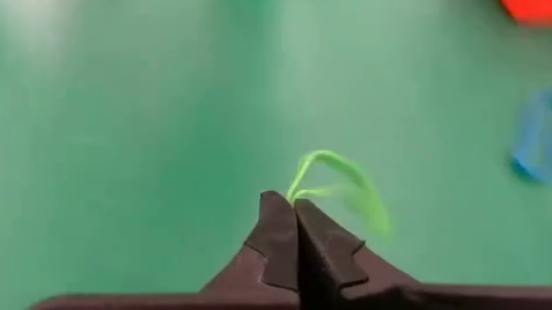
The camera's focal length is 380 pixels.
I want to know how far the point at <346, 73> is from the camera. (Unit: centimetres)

~26.2 centimetres.

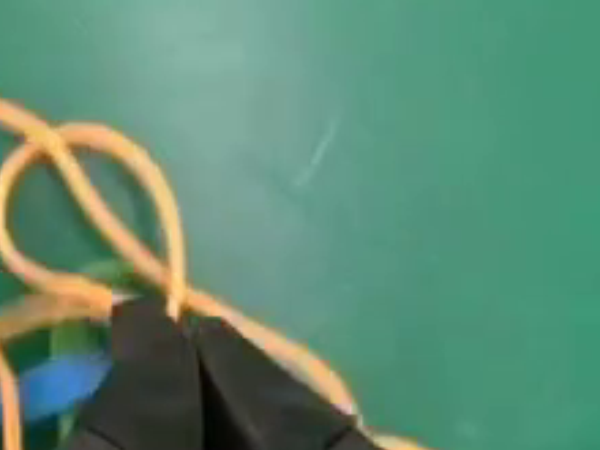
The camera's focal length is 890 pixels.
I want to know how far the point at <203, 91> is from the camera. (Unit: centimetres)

~13.4 centimetres.

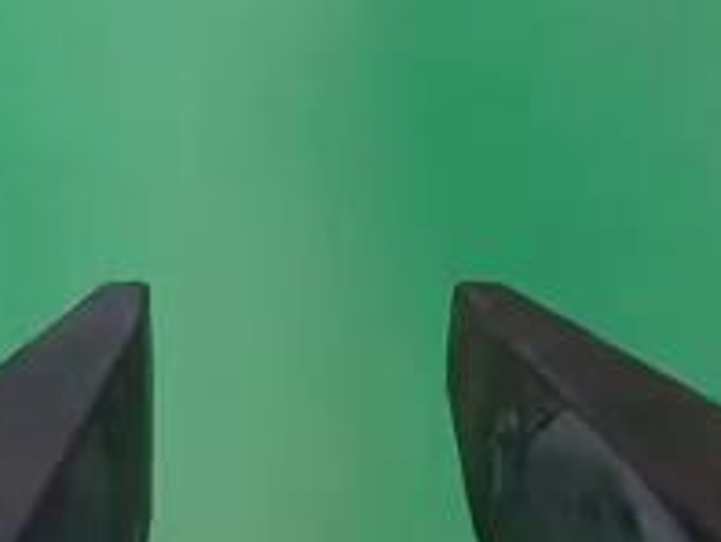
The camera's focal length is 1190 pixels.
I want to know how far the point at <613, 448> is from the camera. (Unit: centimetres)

~7.8 centimetres.

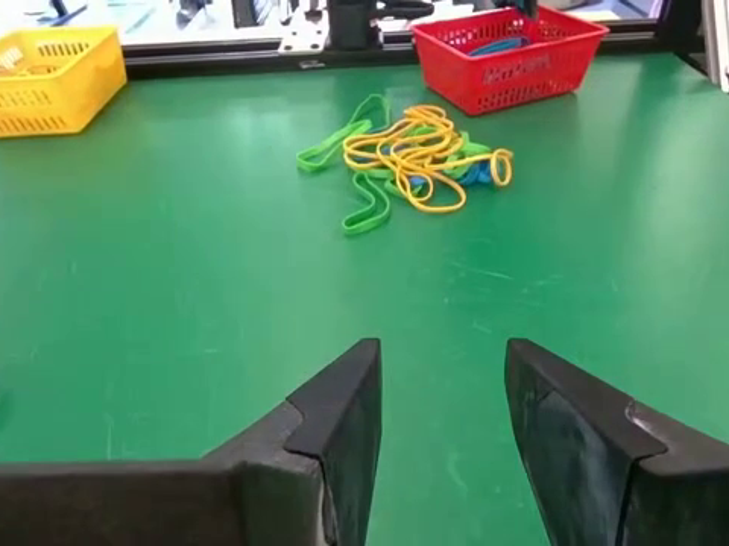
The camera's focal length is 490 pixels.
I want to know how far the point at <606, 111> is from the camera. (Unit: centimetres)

~43.3 centimetres.

